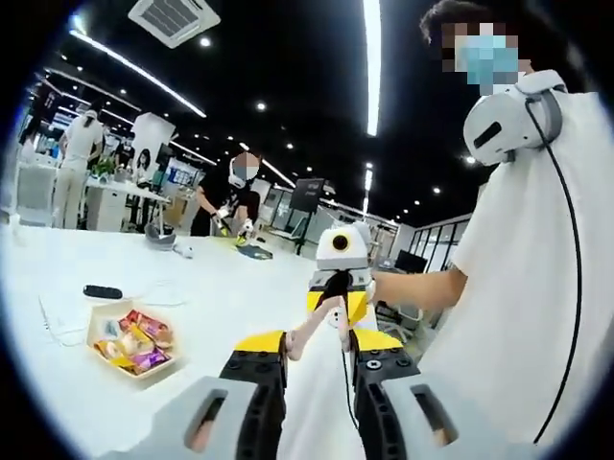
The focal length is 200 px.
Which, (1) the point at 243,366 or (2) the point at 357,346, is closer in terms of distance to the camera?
(1) the point at 243,366

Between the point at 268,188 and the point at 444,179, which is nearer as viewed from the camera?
the point at 444,179

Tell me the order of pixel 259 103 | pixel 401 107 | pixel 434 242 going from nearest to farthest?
pixel 401 107 < pixel 259 103 < pixel 434 242

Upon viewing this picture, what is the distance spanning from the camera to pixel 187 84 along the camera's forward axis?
253.6 cm

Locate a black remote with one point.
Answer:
[102,291]

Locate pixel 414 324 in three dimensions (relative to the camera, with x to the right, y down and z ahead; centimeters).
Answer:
(144.6, 126.2, 244.9)

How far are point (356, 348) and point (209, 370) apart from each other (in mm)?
350

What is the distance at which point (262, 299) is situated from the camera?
705 millimetres

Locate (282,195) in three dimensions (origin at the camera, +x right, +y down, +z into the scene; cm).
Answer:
(-85.6, -110.2, 544.3)

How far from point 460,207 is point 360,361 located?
209.16 inches

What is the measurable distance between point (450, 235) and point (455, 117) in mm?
3564

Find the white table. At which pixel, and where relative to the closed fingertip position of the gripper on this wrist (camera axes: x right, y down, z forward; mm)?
(220, 297), offset (-301, 148, 463)

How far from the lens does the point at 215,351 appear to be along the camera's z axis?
0.342m

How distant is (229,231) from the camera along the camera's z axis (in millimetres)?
1548

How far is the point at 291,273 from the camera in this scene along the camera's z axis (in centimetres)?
121.1

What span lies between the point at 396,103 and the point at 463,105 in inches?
35.80

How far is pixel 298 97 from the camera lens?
2651 mm

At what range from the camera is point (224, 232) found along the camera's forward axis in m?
1.465

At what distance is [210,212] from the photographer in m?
1.331
